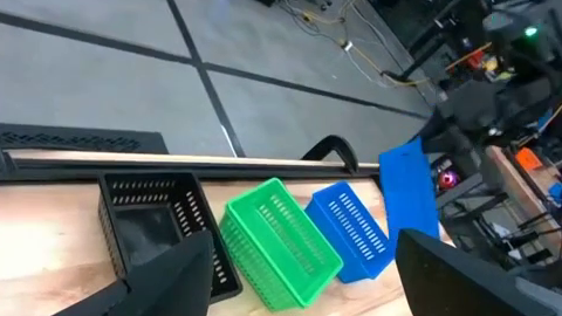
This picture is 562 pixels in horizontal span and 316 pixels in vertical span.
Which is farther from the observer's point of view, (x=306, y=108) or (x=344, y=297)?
(x=306, y=108)

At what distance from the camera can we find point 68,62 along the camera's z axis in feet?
5.427

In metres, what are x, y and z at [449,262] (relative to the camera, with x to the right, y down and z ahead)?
(0.036, 0.023, 0.082)

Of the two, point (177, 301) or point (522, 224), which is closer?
point (177, 301)

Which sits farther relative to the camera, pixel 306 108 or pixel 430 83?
pixel 430 83

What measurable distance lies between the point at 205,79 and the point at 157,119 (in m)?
0.553

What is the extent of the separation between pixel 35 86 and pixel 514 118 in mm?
1615

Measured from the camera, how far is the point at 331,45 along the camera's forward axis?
13.117ft

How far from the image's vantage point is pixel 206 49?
244.3 cm

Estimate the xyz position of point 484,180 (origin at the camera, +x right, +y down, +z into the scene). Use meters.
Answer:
(0.245, 0.028, 0.462)

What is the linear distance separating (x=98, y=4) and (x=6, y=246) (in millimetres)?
2063

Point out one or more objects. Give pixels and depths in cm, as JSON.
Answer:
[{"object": "counter", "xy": [363, 306], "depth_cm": 57.8}]

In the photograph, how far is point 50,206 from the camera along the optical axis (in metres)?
0.375

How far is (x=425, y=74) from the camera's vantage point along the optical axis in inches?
186.02

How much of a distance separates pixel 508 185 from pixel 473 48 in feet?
8.396

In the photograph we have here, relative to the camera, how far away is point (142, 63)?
1961 mm

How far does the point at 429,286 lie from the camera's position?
0.088 meters

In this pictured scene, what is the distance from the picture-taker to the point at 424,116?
458.4 centimetres
